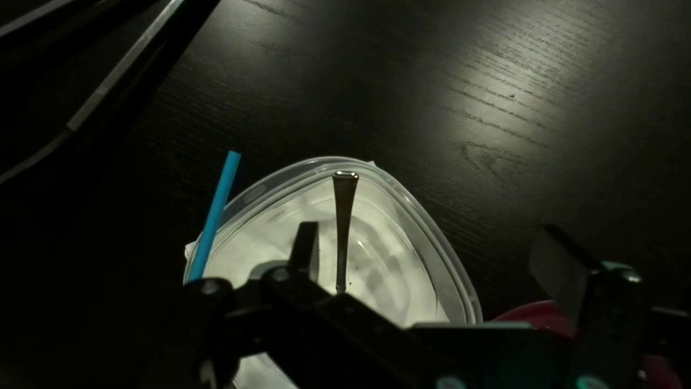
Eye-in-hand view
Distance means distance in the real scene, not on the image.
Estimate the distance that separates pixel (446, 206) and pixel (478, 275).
6.0 cm
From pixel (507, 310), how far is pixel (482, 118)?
15.6 cm
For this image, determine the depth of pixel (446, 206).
31.9 cm
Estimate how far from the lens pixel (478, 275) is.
31.6 cm
